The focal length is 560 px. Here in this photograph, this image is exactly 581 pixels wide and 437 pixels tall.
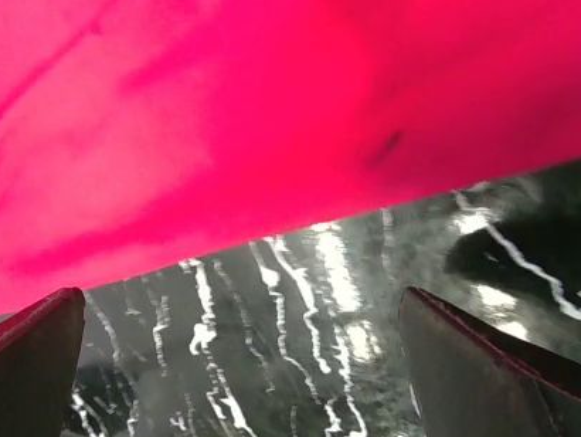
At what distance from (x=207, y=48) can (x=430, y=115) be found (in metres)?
0.078

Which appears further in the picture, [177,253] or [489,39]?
[177,253]

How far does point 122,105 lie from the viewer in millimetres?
215

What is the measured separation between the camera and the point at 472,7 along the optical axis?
0.434ft

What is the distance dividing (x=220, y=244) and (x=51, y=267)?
13.5 cm

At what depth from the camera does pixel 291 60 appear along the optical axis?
166 mm

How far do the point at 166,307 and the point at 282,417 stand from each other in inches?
2.84

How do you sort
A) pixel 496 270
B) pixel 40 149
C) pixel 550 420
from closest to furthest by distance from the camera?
pixel 550 420
pixel 496 270
pixel 40 149

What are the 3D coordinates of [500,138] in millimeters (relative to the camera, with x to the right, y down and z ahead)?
(50, -19, 138)

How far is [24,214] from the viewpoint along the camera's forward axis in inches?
11.53

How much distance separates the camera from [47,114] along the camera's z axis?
0.246 metres

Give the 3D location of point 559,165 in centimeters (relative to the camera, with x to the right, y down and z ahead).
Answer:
(6.2, -1.2, 13.4)

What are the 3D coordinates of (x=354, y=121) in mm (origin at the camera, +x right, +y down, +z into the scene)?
(18, -28, 160)

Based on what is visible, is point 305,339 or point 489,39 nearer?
point 489,39

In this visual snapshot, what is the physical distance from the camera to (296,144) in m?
0.175

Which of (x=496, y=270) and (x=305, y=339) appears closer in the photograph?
(x=496, y=270)

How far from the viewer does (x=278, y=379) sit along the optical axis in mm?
220

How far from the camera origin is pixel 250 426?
243mm

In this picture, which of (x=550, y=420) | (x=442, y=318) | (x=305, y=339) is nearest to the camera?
(x=550, y=420)

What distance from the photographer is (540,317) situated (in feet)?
0.487

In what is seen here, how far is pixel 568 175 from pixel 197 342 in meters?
0.168

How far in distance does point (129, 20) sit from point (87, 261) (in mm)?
127

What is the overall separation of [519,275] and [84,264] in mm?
207
